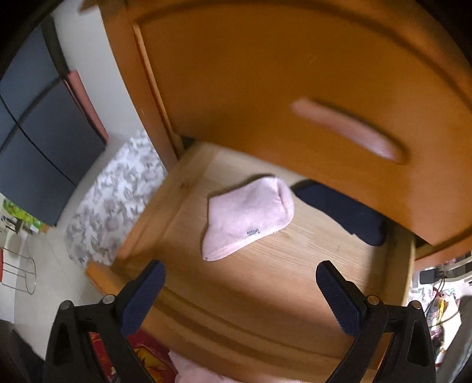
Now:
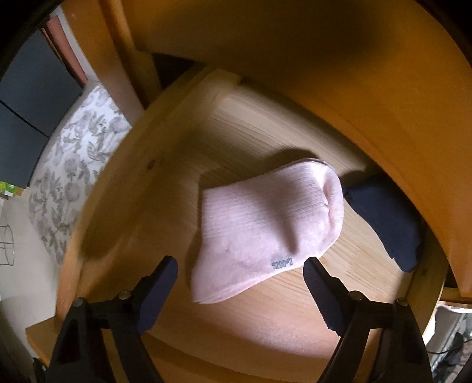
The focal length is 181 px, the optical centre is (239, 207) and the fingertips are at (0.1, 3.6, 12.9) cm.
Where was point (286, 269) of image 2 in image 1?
[257, 237]
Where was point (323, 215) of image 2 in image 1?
[276, 204]
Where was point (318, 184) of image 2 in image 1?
[271, 188]
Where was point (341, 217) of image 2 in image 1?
[291, 205]
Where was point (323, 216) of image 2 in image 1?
[276, 205]
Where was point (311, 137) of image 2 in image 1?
[270, 166]
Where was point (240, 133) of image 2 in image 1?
[228, 169]
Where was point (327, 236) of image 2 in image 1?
[284, 218]
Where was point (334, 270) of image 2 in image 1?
[296, 243]
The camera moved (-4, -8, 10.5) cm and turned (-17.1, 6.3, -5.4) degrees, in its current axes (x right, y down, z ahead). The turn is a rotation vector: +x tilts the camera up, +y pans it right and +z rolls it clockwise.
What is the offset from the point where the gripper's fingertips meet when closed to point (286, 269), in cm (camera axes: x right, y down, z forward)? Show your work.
In image 1: (257, 237)
Lens distortion: small
Corrected for the turn = (257, 237) rotated by (17.1, -6.3, 5.4) degrees = (237, 183)
Parallax in y = 183 - 269 = -86 px
Pixels from centre = 183 - 207 = -24 px
Depth = (focal length × move down - pixels from centre × move ahead) / parallax = (181 × (-8) - (-24) × 10.5) / (-86) = (-1448 - (-252)) / (-86) = -1196 / (-86) = 13.9 cm
Right of the camera ≈ 3.9 cm
Down from the camera ≈ 5.1 cm
Offset = (right, down, depth) - fingertips = (3.9, 5.1, 13.9) - (0.1, 3.6, 12.9) = (3.8, 1.5, 1.0) cm
Is that point where the fingertips would close? maybe
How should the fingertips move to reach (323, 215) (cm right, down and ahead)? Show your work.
In image 1: (276, 204)
Lens distortion: small
Corrected for the turn = (276, 204) rotated by (17.1, -6.3, 5.4) degrees = (260, 151)
Parallax in y = 151 - 215 = -64 px
Pixels from centre = 151 - 207 = -56 px
Depth = (focal length × move down - pixels from centre × move ahead) / parallax = (181 × (-8) - (-56) × 10.5) / (-64) = (-1448 - (-588)) / (-64) = -860 / (-64) = 13.4 cm
Right of the camera ≈ 6.7 cm
Down from the camera ≈ 0.7 cm
Offset = (right, down, depth) - fingertips = (6.7, 0.7, 13.4) - (0.1, 3.6, 12.9) = (6.6, -2.9, 0.5) cm
Is that point where the fingertips would close? no
